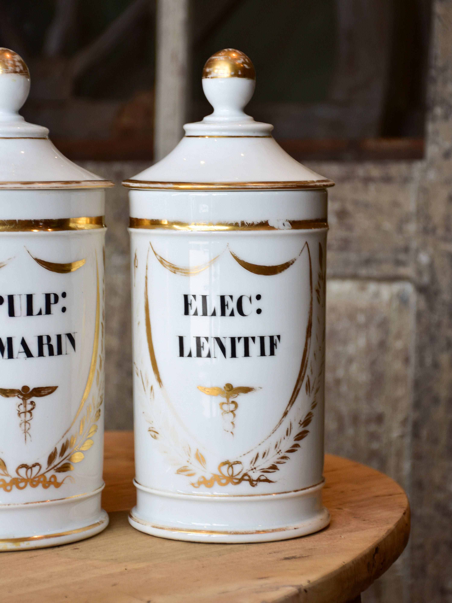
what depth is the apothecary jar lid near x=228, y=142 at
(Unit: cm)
roughly 60.1 cm
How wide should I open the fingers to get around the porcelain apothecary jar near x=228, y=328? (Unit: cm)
roughly 9.8 cm
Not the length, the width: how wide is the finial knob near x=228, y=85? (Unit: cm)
roughly 2.8 cm
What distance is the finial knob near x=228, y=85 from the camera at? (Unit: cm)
roughly 60.8 cm
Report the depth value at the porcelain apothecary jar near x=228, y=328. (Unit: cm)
roughly 59.1 cm
